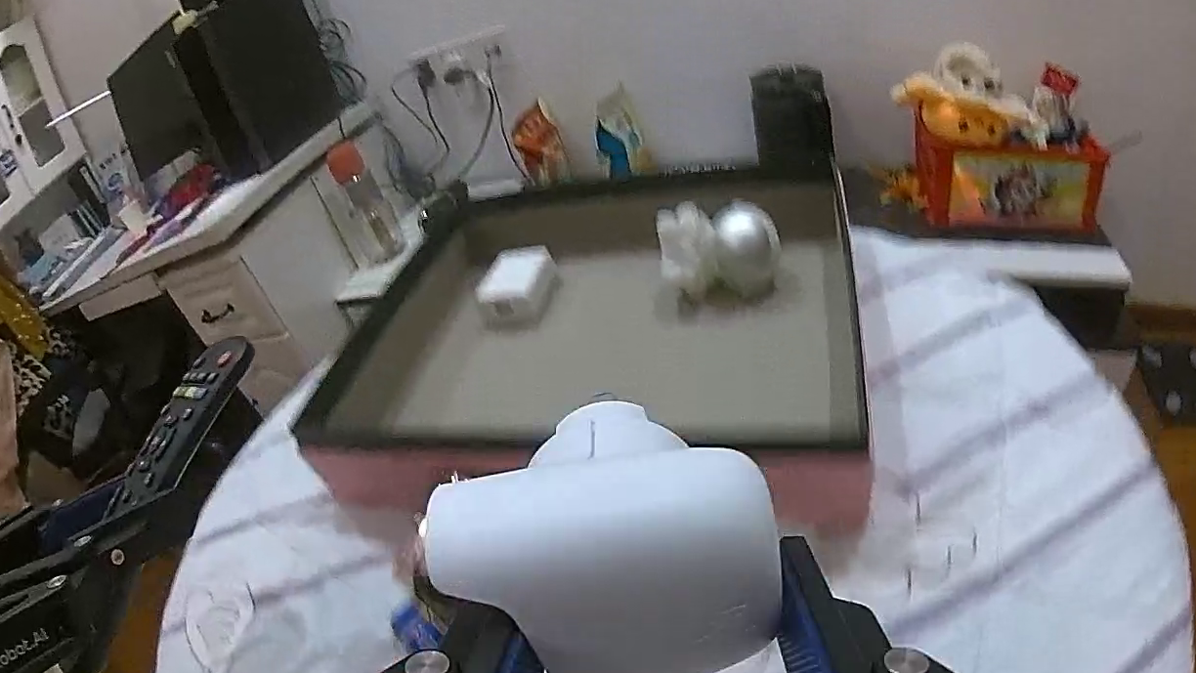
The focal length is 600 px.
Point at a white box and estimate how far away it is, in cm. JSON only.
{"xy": [518, 285], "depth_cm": 37.3}
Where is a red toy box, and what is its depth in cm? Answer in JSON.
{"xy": [1016, 173], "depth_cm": 79.9}
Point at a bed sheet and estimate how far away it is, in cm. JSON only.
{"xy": [1016, 476], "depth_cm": 23.3}
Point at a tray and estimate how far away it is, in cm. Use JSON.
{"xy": [855, 358], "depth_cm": 23.6}
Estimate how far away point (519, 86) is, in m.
1.10
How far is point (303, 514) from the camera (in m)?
0.30
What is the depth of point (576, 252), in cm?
42.5
